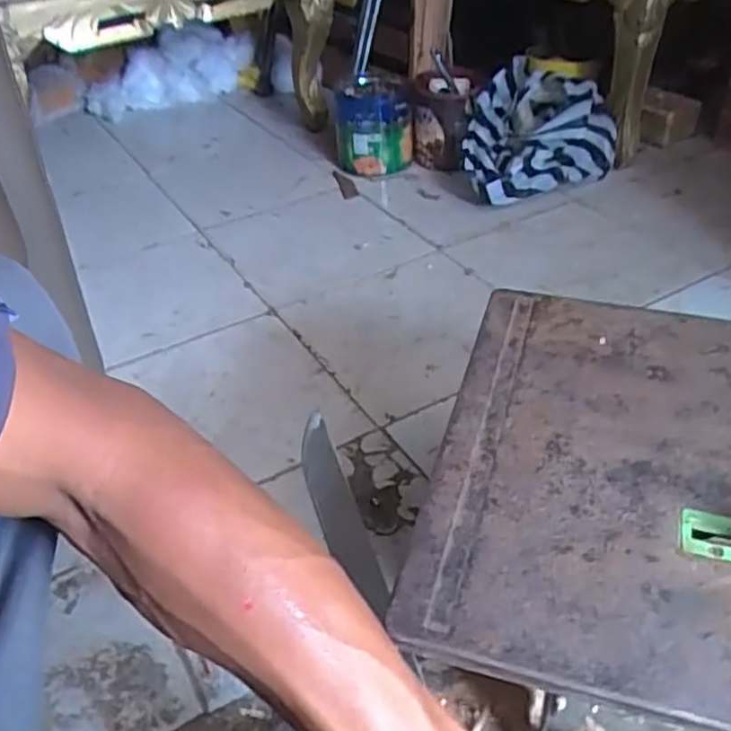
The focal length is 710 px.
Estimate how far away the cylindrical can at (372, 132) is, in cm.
138.7
